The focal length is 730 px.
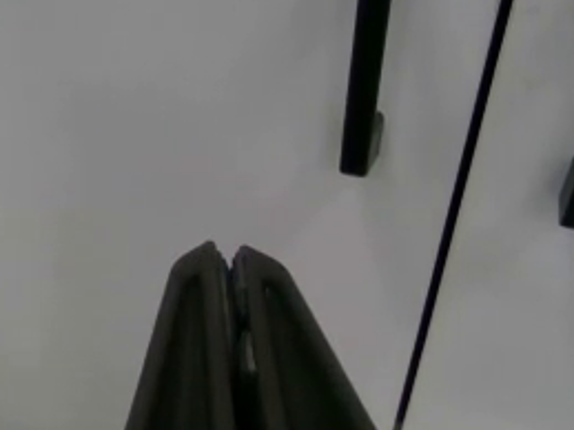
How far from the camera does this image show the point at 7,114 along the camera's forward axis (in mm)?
345

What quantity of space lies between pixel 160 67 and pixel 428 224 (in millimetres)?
129

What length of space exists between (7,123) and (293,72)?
152 mm

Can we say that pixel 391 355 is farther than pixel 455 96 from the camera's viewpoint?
Yes

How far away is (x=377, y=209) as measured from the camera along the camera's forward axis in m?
0.31

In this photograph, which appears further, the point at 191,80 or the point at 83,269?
the point at 83,269

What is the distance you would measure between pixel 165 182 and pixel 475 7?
15.1cm

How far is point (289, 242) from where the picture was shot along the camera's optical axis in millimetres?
333

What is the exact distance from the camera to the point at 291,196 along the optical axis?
12.58 inches

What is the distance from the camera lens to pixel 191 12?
0.29 meters

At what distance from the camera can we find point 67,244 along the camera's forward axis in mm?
379

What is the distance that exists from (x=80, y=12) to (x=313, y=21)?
0.330 feet

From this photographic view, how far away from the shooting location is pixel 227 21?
28.7 cm

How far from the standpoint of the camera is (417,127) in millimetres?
287

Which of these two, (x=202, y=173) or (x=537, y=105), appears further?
(x=202, y=173)

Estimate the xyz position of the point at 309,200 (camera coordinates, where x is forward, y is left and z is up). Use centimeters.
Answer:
(31.8, -0.8, 0.6)

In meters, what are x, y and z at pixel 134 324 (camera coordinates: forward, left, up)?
(0.396, 0.087, -0.062)

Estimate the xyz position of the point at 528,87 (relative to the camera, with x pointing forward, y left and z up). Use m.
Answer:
(0.270, -0.081, 0.043)

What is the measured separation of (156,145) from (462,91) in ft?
0.43

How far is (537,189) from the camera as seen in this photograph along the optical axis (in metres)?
0.29

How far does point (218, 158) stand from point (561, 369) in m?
0.17
